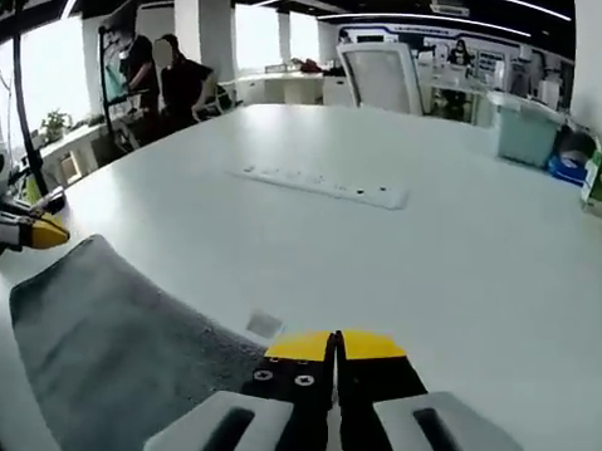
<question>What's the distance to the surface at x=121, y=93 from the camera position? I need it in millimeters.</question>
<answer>I'd say 1322 mm.</answer>
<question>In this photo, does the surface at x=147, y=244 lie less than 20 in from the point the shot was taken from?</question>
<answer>yep</answer>
